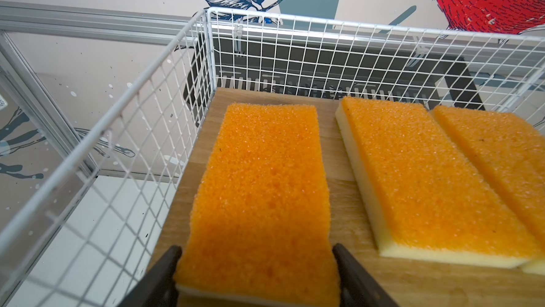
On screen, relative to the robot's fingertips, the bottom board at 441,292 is lower.
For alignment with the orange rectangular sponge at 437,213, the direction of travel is right.
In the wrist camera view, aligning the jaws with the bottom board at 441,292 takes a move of 9.3 cm right and 2.4 cm down.
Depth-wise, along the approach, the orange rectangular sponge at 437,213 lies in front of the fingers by 1.7 cm.
